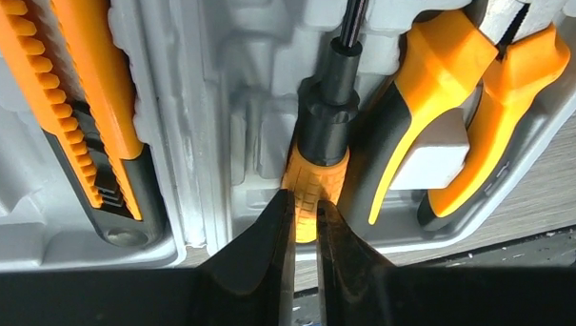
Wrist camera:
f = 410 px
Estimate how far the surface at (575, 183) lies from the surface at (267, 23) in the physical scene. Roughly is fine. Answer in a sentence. From the surface at (267, 23) to the surface at (575, 183) it is 20cm.
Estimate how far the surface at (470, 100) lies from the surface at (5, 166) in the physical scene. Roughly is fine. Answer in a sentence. From the surface at (5, 166) to the surface at (470, 100) it is 16cm.
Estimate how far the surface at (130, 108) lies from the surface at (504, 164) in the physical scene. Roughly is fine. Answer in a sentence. From the surface at (504, 164) to the surface at (130, 108) it is 13cm.
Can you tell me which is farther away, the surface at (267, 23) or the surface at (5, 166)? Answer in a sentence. Of the surface at (267, 23) and the surface at (5, 166), the camera is farther from the surface at (5, 166).
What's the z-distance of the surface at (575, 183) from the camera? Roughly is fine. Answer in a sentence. The surface at (575, 183) sits 21cm from the camera.
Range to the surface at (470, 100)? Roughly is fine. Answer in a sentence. The range from the camera to the surface at (470, 100) is 14cm.
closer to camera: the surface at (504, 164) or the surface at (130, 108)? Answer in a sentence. In the depth comparison of the surface at (504, 164) and the surface at (130, 108), the closer one is the surface at (130, 108).
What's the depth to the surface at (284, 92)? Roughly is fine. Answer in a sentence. The camera depth at the surface at (284, 92) is 12cm.
